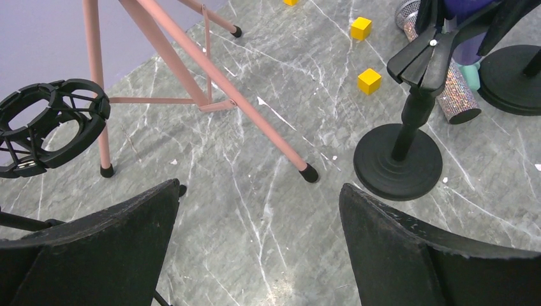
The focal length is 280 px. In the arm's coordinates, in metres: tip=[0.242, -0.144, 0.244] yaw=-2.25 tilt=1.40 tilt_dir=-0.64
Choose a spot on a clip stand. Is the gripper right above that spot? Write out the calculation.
Clip stand: at (510, 76)
Where the gripper would land: (304, 255)
Error right in the picture ≈ 0.297 m
Error up in the picture ≈ 0.224 m
Picture right, in the arm's axes = (cos(yaw), sin(yaw)) = (cos(-2.25), sin(-2.25)) = (-0.628, -0.778)
Picture up, in the arm's axes = (-sin(yaw), cos(yaw)) = (0.778, -0.628)
Move = error right · picture right + error up · picture up = 0.297 · (-0.628, -0.778) + 0.224 · (0.778, -0.628) = (-0.012, -0.372) m
Target = tip + move = (0.242, -0.144) + (-0.012, -0.372) = (0.230, -0.516) m
Length of the move = √((-0.012)² + (-0.372)²) = 0.372 m
Lined up (within 0.02 m)? 0.372 ≥ 0.02, so no
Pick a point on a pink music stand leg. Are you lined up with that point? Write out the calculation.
Pink music stand leg: at (92, 23)
Where the gripper would land: (304, 255)
Error right in the picture ≈ -0.186 m
Error up in the picture ≈ 0.197 m
Picture right, in the arm's axes = (cos(yaw), sin(yaw)) = (cos(-2.25), sin(-2.25)) = (-0.628, -0.778)
Picture up, in the arm's axes = (-sin(yaw), cos(yaw)) = (0.778, -0.628)
Move = error right · picture right + error up · picture up = -0.186 · (-0.628, -0.778) + 0.197 · (0.778, -0.628) = (0.270, 0.021) m
Target = tip + move = (0.242, -0.144) + (0.270, 0.021) = (0.512, -0.123) m
Length of the move = √(0.270² + 0.021²) = 0.271 m
Lined up (within 0.02 m)? 0.271 ≥ 0.02, so no
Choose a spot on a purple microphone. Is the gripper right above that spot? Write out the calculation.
Purple microphone: at (457, 101)
Where the gripper would land: (304, 255)
Error right in the picture ≈ 0.213 m
Error up in the picture ≈ 0.181 m
Picture right, in the arm's axes = (cos(yaw), sin(yaw)) = (cos(-2.25), sin(-2.25)) = (-0.628, -0.778)
Picture up, in the arm's axes = (-sin(yaw), cos(yaw)) = (0.778, -0.628)
Move = error right · picture right + error up · picture up = 0.213 · (-0.628, -0.778) + 0.181 · (0.778, -0.628) = (0.007, -0.279) m
Target = tip + move = (0.242, -0.144) + (0.007, -0.279) = (0.249, -0.423) m
Length of the move = √(0.007² + (-0.279)²) = 0.279 m
Lined up (within 0.02 m)? 0.279 ≥ 0.02, so no
